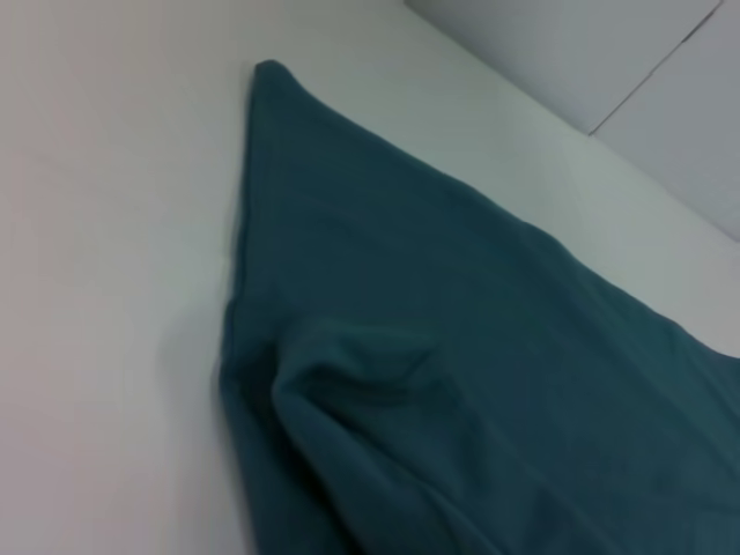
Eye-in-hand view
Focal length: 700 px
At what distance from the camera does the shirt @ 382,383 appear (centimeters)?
The shirt @ 382,383 sits about 31.5 cm away.
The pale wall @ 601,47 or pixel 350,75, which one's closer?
Pixel 350,75 sits closer.
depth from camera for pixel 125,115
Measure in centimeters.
It's about 33.8 cm away.
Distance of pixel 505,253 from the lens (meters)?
The depth is 0.499 m.
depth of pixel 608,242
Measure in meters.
Roughly 0.665 m from the viewpoint.
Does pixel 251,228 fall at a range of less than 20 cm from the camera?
nope
